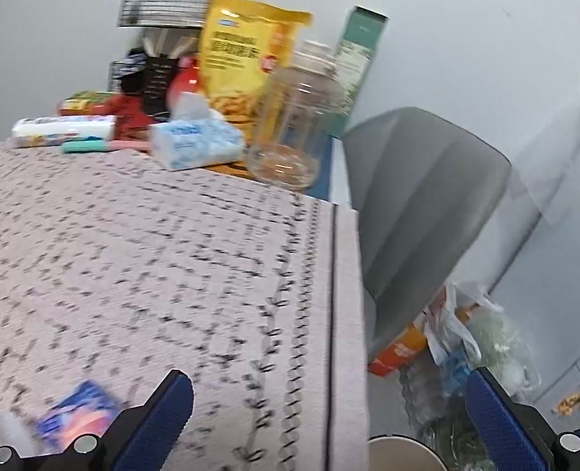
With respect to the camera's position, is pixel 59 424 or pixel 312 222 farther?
pixel 312 222

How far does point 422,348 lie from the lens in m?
1.058

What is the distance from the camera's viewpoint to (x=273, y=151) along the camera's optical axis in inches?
20.65

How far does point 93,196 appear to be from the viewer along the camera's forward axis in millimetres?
398

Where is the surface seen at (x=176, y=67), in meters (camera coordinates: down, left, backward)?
(-0.408, 0.280, -0.729)

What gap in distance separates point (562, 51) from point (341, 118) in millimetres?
738

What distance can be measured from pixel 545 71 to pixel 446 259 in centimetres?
72.1

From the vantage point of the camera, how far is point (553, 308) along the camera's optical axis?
799 mm

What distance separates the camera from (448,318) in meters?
0.947

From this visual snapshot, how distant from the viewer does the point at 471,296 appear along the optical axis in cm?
99.6

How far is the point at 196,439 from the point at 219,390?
0.045 meters

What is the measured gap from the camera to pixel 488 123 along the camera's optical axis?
0.851 meters

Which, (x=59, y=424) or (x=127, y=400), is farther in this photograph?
(x=127, y=400)

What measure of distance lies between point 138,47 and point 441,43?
0.857 meters

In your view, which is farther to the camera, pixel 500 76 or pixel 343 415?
pixel 500 76

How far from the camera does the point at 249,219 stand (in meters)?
0.438

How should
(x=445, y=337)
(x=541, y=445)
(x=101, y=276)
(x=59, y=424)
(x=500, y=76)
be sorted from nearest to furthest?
(x=541, y=445) < (x=59, y=424) < (x=101, y=276) < (x=500, y=76) < (x=445, y=337)

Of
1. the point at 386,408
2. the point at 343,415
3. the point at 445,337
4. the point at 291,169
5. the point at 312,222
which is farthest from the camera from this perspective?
the point at 386,408

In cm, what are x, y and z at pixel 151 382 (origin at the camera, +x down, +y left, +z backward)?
(10.5, 10.6, -22.5)

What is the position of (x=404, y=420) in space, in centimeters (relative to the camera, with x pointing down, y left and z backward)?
(64.5, -39.2, -102.7)

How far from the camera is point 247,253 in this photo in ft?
1.252

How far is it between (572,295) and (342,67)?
89.8 cm

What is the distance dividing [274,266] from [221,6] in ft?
1.747
